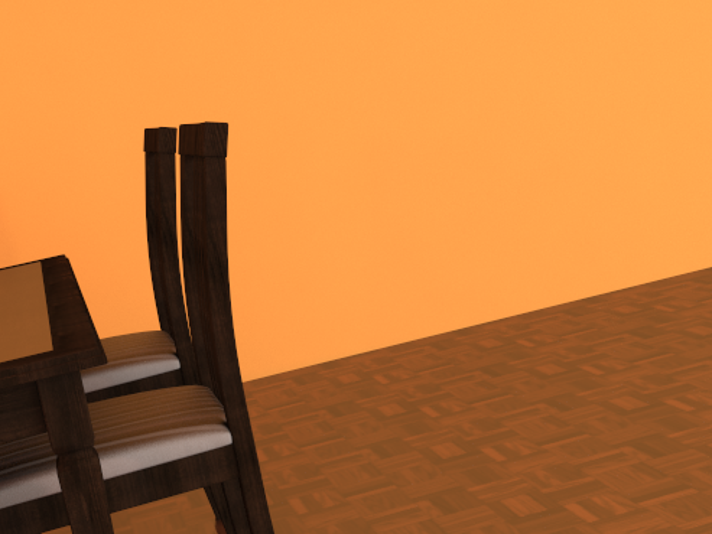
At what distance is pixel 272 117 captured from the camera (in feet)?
12.3

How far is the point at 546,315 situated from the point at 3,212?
1626mm

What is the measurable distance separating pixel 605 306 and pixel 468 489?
149cm

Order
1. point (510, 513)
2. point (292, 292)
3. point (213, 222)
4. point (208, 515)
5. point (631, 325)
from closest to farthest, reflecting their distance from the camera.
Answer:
point (213, 222)
point (510, 513)
point (208, 515)
point (631, 325)
point (292, 292)

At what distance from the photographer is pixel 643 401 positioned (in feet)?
9.37

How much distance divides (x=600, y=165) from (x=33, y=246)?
174cm

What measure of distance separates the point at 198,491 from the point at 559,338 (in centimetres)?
122

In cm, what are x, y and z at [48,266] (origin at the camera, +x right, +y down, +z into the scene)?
(-60, 0, 247)

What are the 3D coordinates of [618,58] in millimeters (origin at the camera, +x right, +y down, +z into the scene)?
(806, -644, 3990)

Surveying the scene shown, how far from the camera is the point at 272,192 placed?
3.76m

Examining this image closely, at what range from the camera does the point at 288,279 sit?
3791 millimetres

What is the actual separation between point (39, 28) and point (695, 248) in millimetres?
2127

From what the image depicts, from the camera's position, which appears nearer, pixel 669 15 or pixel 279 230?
pixel 279 230

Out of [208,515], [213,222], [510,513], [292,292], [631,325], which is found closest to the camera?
[213,222]

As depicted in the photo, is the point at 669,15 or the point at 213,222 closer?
the point at 213,222

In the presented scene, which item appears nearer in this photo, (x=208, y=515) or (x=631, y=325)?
(x=208, y=515)

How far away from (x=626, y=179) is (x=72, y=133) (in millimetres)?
1701

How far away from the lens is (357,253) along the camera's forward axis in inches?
151

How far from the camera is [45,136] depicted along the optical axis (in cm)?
357

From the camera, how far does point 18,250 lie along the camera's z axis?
3.58 meters

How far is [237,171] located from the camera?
372cm

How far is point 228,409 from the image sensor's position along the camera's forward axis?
171 cm

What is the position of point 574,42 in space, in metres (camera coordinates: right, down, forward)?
(0.66, -0.69, 3.95)
